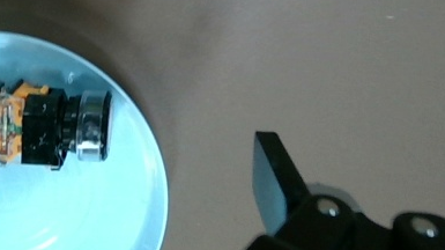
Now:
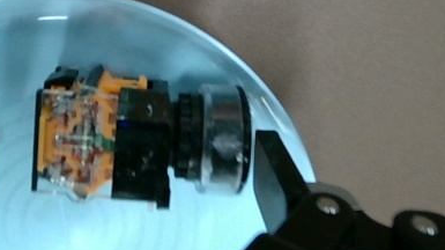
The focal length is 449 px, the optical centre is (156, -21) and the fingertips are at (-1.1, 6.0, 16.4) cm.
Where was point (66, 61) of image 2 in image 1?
out of view
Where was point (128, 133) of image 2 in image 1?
[30, 122]
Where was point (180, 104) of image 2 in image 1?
[67, 103]
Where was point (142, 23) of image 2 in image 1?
[50, 51]
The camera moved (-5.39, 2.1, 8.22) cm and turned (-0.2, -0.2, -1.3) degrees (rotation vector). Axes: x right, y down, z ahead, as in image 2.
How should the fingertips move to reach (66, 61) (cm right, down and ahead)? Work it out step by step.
Same point in image 1: out of view, so can't triangulate
Estimated depth ≈ 15.9 cm
Right of the camera = (x - centre x) * depth / focal length = (66 - 156) * 15.9 / 449 = -3.2 cm
Down from the camera = (y - centre y) * depth / focal length = (61 - (-21)) * 15.9 / 449 = 2.9 cm
From the fingertips = (right, down, depth) - fingertips = (-3.2, 2.9, 15.9) - (-1.1, 6.0, 16.4) = (-2.1, -3.1, -0.5) cm
Would the fingertips close on that exact spot? no
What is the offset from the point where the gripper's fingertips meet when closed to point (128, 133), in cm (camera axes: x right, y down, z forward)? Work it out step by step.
Same point in image 1: (30, 122)
Lens distortion: small
With the camera's turn undone = (30, 122) rotated by (0.2, 0.2, 1.3) degrees = (29, 117)
Shift in x = 29 - 128 = -99 px
Pixels from centre = 29 - 156 = -127 px
Depth = (focal length * move right - pixels from centre * move ahead) / shift = (449 * (-5.39) - (-127) * 8.22) / (-99) = (-2420.11 - (-1043.94)) / (-99) = -1376.17 / (-99) = 13.9 cm
Right of the camera = (x - centre x) * depth / focal length = (128 - 156) * 13.9 / 449 = -0.9 cm
Down from the camera = (y - centre y) * depth / focal length = (133 - (-21)) * 13.9 / 449 = 4.8 cm
From the fingertips = (right, down, depth) - fingertips = (-0.9, 4.8, 13.9) - (-1.1, 6.0, 16.4) = (0.2, -1.2, -2.5) cm
Would the fingertips close on that exact spot? maybe
